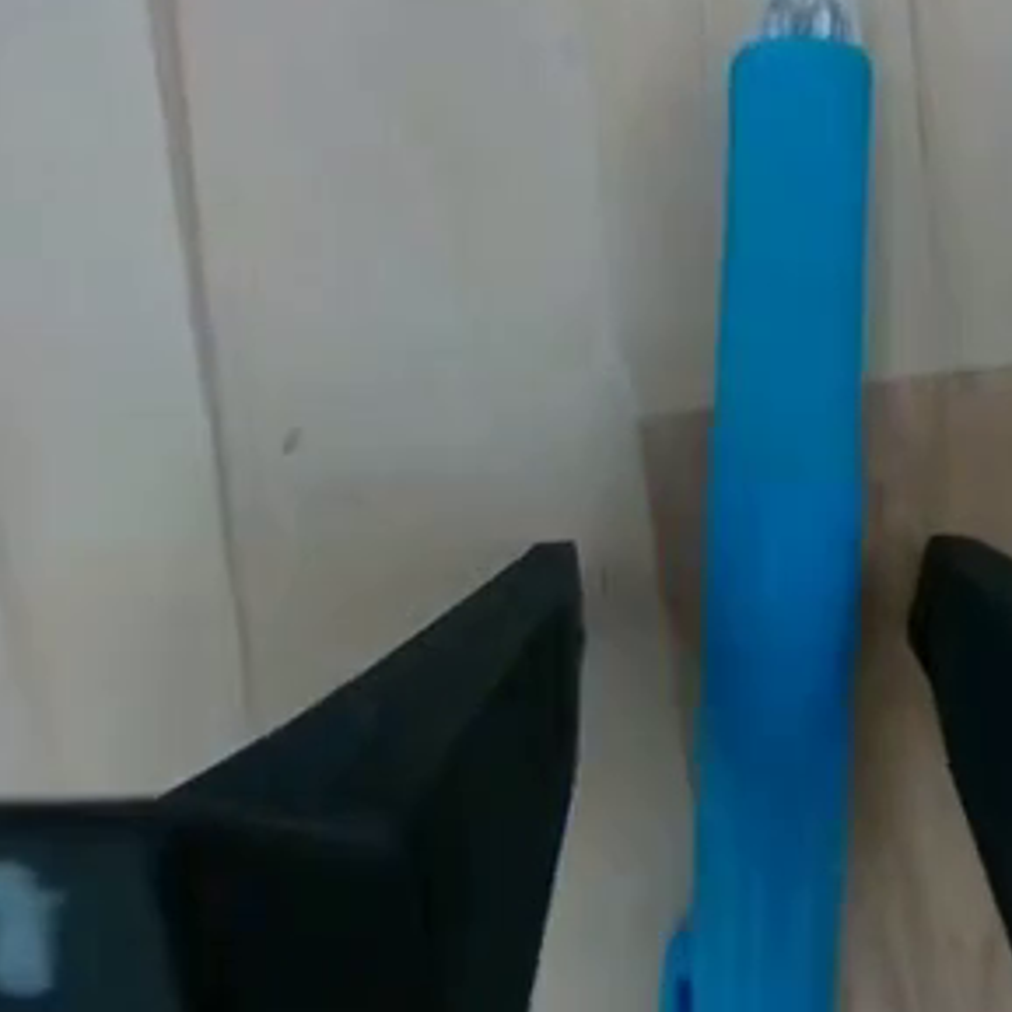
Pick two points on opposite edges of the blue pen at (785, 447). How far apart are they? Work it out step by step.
True size ≈ 1.2 cm
Edges: (713, 443), (860, 452)
Apparent size = sqrt((860 - 713)^2 + (452 - 443)^2) = 147 px
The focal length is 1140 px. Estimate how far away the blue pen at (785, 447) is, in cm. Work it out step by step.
Distance from the camera = focal length * true size / apparent size = 1140 * 1.2 / 147 = 9.3 cm
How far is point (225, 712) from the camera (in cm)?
10.1
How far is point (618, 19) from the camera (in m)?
0.095
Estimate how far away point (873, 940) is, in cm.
9.7
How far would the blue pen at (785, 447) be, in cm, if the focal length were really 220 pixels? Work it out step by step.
Distance from the camera = focal length * true size / apparent size = 220 * 1.2 / 147 = 1.8 cm
